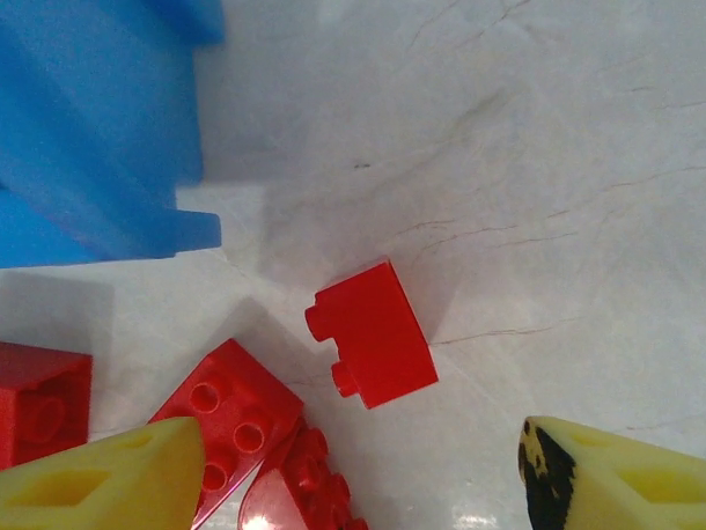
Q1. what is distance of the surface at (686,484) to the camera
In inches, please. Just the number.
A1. 2.6

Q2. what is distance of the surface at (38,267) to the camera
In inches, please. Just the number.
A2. 5.8

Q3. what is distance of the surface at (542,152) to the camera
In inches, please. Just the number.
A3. 5.2

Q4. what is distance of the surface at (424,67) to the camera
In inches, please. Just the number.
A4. 5.2

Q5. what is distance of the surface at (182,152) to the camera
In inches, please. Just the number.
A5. 4.9

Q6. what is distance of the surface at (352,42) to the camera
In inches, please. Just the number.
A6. 5.2

